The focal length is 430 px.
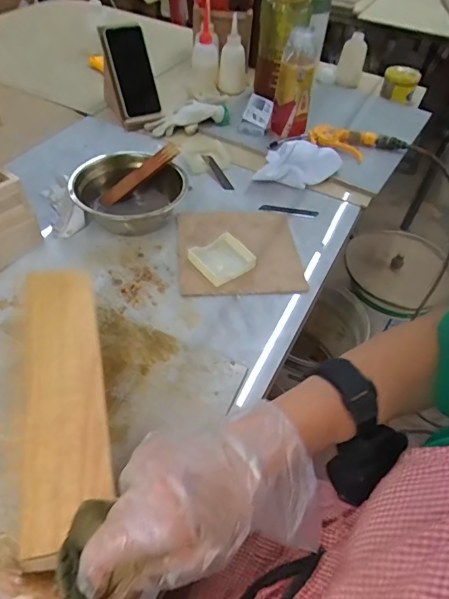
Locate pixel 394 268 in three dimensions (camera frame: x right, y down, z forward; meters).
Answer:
(0.515, -0.095, 1.310)

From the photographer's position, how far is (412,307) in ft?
4.03

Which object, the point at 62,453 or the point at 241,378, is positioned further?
the point at 241,378

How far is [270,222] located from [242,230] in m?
0.06

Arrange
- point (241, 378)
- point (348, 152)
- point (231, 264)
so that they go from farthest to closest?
point (348, 152) → point (231, 264) → point (241, 378)

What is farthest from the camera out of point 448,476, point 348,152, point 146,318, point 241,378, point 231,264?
point 348,152

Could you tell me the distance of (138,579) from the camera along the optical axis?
0.26m

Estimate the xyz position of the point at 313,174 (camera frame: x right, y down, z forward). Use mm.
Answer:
(158, -223, 769)

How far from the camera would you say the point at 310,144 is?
2.776 ft

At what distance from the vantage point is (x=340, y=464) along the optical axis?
32.6cm

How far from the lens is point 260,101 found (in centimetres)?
96.2

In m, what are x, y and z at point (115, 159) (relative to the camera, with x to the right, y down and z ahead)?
(-0.173, -0.222, 0.688)

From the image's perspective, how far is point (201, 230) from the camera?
68.6 cm

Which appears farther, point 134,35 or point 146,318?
point 134,35

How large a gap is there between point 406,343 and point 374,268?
1.08m

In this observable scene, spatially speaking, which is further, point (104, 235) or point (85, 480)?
point (104, 235)

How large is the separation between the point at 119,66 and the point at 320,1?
0.52 meters

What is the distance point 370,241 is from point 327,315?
28.6cm

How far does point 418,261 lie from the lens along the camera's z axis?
133.9 centimetres

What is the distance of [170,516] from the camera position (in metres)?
0.25

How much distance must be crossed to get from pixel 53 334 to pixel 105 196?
36.9 cm

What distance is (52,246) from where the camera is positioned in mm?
649

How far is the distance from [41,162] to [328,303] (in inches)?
34.01
